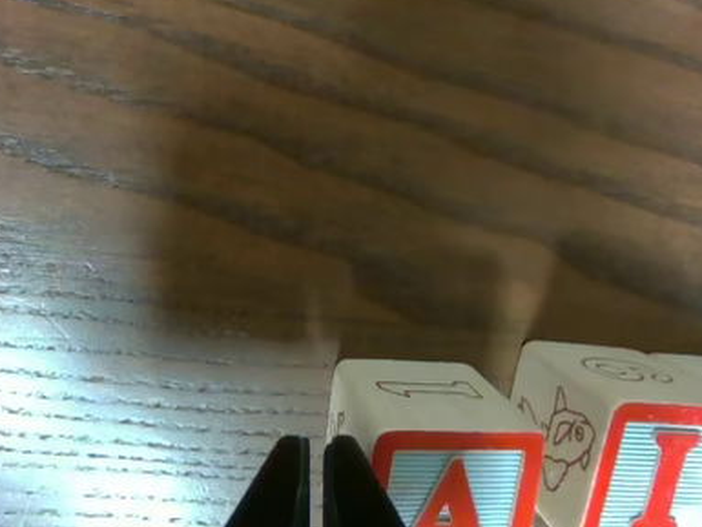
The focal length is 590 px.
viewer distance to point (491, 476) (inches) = 3.7
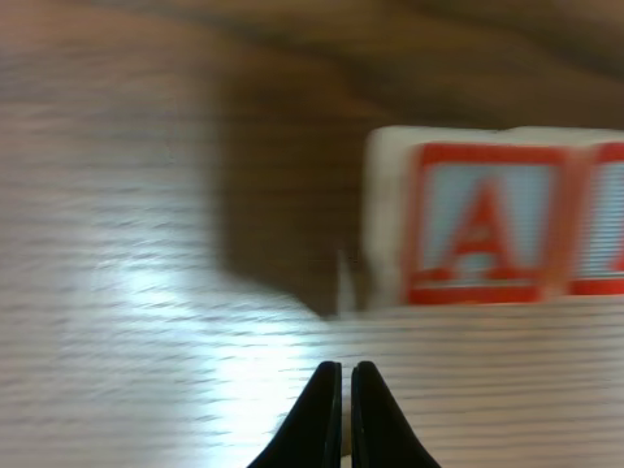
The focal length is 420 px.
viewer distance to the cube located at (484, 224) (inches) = 2.8
